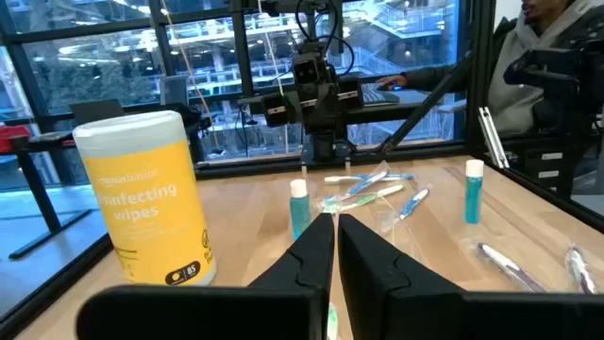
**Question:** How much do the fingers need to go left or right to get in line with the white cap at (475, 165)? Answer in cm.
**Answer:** 23.2 centimeters to the right or so.

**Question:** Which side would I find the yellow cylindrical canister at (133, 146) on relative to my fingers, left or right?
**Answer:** Easy: left.

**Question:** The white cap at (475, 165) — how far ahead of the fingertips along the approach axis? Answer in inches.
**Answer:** I'd say 12.4 inches.

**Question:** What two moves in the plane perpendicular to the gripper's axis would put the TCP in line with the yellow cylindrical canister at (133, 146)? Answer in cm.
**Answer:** Move the gripper 17.7 centimeters to the left and 2.1 centimeters down.

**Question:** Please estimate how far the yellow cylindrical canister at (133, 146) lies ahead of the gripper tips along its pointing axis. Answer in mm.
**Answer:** Around 188 millimeters to go.

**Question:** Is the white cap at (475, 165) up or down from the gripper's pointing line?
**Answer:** In the end effector's frame, pointing straight at the white cap at (475, 165) requires the gripper to move down.

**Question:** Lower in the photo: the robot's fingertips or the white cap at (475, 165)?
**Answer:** In the photo, the robot's fingertips appear lower than the white cap at (475, 165).

